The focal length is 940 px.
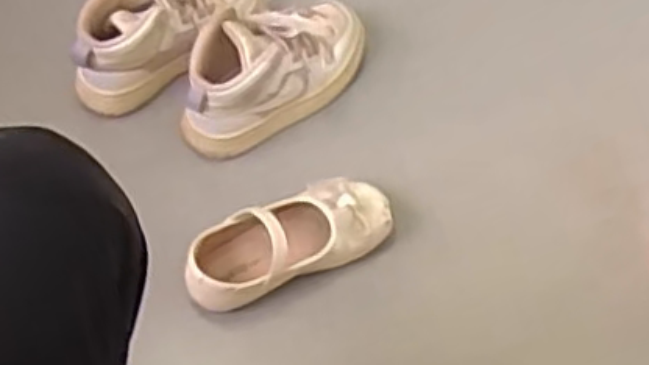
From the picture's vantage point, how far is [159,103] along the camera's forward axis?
2.915 feet

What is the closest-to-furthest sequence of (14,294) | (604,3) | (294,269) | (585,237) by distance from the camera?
(14,294) < (294,269) < (585,237) < (604,3)

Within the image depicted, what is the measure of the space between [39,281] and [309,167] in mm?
489

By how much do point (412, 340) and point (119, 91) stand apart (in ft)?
1.165

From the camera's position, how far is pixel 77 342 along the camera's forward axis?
0.382 meters

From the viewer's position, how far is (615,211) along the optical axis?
2.840ft

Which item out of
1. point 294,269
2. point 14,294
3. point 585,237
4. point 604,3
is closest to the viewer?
point 14,294

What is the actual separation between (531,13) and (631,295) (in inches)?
11.69

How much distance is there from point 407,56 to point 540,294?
0.858 ft

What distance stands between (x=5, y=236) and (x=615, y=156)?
650mm

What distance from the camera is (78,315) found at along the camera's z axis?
1.251 feet

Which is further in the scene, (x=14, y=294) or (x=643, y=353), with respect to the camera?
(x=643, y=353)

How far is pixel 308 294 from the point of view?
805 millimetres

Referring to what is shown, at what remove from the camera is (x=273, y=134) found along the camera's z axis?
2.887 feet

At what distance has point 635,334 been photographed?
2.662 ft

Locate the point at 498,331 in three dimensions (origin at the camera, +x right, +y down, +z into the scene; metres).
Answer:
(0.148, 0.127, 0.804)

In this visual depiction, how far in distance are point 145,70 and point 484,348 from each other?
0.396 m

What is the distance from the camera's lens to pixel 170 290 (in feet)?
2.657

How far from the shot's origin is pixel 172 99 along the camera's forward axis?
2.906ft

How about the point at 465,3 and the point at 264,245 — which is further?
the point at 465,3

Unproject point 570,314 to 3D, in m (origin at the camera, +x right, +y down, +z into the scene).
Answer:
(0.212, 0.114, 0.818)

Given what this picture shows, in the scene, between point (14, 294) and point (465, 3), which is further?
point (465, 3)

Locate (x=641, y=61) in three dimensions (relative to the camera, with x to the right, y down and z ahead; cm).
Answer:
(30.9, -11.7, 94.3)
